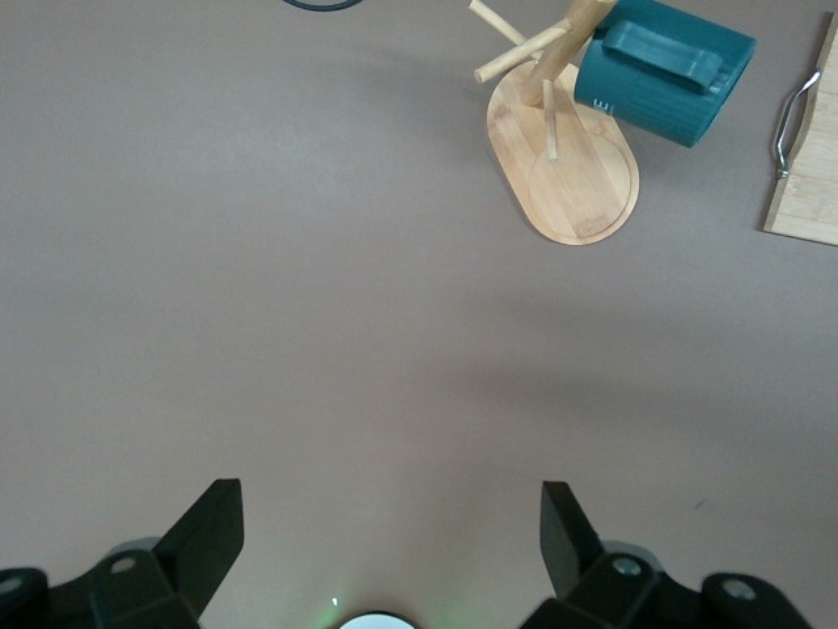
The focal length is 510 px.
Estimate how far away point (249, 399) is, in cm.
66.4
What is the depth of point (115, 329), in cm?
65.3
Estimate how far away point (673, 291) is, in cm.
61.9
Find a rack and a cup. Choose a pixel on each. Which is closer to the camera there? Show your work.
Rack: pixel (576, 184), depth ≈ 58.9 cm
Cup: pixel (668, 79), depth ≈ 34.0 cm
Compare the depths: 34.0 < 58.9
Closer to the camera: cup
